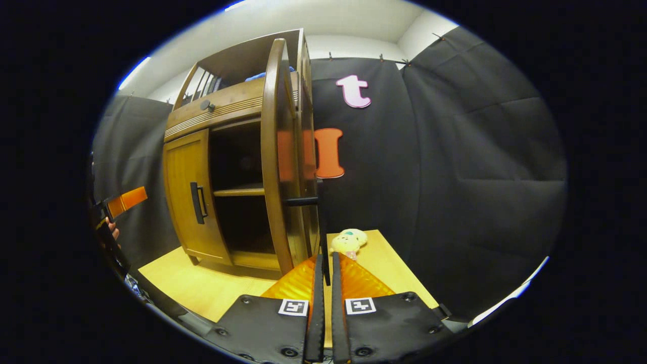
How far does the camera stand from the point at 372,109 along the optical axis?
854 millimetres

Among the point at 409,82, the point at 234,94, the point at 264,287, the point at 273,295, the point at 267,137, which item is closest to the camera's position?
the point at 273,295

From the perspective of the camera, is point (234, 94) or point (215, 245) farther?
point (215, 245)

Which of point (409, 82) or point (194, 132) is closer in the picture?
point (194, 132)

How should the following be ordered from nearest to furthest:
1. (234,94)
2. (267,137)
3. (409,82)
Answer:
1. (267,137)
2. (234,94)
3. (409,82)

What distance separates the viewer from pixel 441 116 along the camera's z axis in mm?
682

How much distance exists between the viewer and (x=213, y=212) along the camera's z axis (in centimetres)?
41.2

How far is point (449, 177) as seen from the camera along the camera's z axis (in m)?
0.708

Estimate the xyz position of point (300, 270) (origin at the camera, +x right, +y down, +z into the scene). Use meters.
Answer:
(-0.018, 0.072, 0.104)

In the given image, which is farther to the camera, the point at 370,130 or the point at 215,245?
the point at 370,130

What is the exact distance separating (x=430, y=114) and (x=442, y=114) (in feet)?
0.271

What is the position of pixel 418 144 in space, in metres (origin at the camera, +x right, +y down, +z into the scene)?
(0.583, -0.290, 0.851)

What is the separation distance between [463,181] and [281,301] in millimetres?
963

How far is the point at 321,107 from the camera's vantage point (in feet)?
2.793

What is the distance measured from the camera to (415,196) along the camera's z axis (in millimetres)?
883

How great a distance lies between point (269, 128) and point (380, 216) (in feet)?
3.074

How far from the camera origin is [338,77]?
828mm

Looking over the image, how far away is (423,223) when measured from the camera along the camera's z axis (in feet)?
2.793

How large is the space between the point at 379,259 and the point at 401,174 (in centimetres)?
56.9

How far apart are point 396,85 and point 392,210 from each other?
3.120 feet

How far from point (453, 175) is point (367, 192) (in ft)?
1.742

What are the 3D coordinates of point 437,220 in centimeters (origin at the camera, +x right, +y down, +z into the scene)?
(67.2, 23.2, 77.3)

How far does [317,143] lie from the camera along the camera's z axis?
0.845 m
